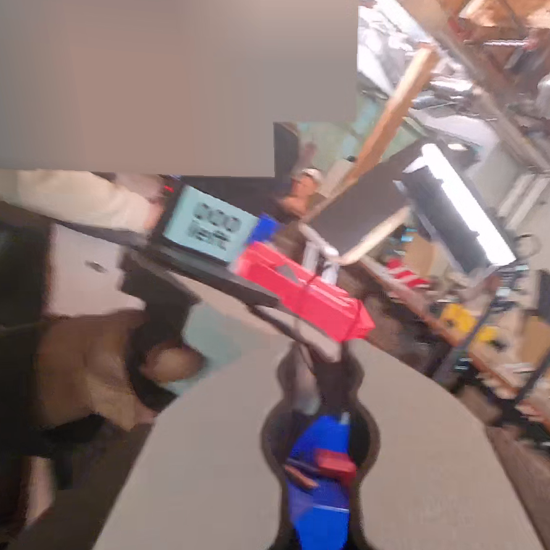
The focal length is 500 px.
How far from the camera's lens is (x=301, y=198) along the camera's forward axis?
13.999ft

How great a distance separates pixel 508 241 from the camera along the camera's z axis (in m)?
0.943

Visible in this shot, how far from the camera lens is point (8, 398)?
289 mm

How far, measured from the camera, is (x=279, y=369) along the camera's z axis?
11.0 centimetres

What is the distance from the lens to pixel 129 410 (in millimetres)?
248
